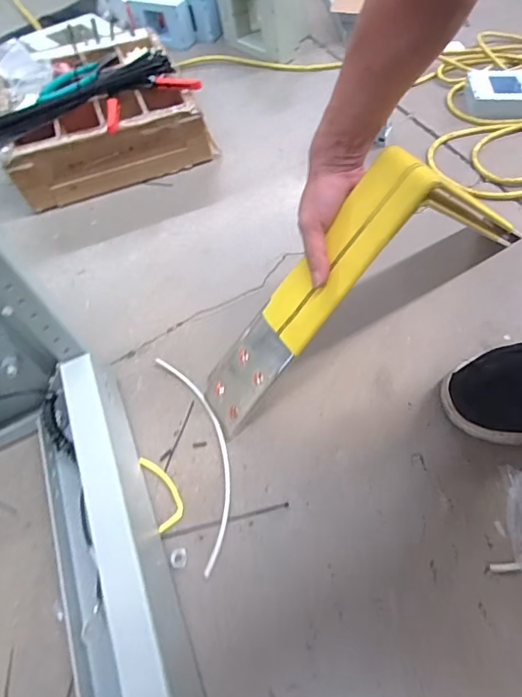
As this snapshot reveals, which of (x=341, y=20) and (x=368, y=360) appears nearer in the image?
(x=368, y=360)

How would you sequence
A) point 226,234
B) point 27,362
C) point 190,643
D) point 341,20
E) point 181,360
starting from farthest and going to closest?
point 341,20 → point 226,234 → point 181,360 → point 27,362 → point 190,643

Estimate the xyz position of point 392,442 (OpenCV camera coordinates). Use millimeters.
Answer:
(139, 90, 500)

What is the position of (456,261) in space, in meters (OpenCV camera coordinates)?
(0.266, -0.119, 0.597)

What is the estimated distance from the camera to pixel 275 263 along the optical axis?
0.637 metres

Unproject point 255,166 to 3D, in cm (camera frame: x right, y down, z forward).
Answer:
(-0.9, -31.2, 75.8)

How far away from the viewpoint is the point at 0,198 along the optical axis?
783mm

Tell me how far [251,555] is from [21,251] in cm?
52.4

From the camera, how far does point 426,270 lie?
23.71 inches

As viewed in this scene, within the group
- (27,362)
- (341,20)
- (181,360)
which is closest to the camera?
(27,362)

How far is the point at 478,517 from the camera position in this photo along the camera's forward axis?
45.5 cm

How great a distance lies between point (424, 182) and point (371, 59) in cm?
10.8

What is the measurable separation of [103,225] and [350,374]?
1.440 ft

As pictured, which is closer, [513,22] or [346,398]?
[346,398]

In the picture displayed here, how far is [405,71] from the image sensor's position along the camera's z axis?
1.048 feet

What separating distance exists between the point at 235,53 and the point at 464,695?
42.77 inches

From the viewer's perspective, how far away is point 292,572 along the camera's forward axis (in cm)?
46.2

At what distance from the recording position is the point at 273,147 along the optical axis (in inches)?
30.49

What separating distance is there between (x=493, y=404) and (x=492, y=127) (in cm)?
53.9

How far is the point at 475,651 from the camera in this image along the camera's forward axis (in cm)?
40.8

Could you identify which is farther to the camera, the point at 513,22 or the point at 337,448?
the point at 513,22

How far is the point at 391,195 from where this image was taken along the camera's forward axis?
37.1 cm

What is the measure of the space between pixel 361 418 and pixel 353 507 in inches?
3.31
